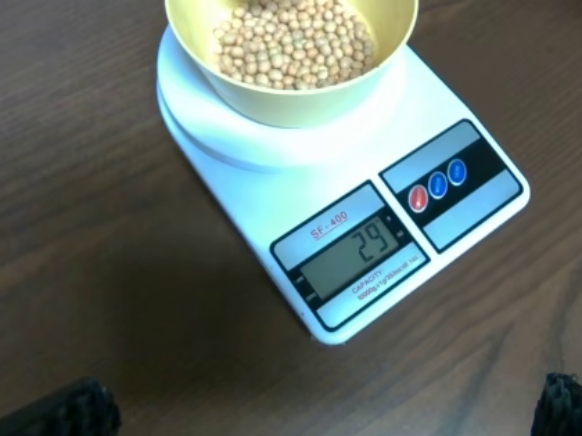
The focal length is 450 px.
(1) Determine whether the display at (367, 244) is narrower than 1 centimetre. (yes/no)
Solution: no
